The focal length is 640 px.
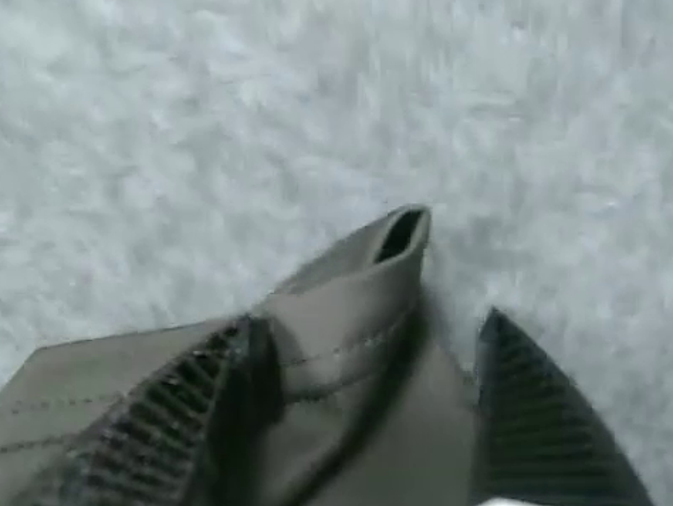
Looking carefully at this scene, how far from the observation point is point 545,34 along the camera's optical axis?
0.133 meters

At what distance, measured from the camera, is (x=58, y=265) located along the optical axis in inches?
5.53

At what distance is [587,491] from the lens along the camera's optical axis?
0.286ft

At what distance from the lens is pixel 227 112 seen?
0.138 m

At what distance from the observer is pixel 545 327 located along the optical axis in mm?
128

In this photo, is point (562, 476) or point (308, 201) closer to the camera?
point (562, 476)

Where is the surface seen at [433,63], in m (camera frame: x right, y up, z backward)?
(0.020, 0.039, -0.135)

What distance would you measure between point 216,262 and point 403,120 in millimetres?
49

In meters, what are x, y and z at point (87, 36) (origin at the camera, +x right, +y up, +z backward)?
(-0.057, 0.049, -0.144)

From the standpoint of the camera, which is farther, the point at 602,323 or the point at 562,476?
the point at 602,323

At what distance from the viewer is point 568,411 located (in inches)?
3.98

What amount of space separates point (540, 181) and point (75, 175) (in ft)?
0.327

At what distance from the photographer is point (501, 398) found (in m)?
0.104

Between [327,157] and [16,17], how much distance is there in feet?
0.263

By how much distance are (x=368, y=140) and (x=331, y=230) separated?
2.0 centimetres

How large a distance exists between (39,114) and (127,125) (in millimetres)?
22

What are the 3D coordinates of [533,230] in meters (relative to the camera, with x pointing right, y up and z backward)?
(0.039, 0.004, -0.130)

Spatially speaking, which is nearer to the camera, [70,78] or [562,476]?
[562,476]

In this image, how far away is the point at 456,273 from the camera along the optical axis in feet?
0.426

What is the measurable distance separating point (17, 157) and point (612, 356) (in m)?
0.133

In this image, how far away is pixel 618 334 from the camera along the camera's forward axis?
4.97 inches
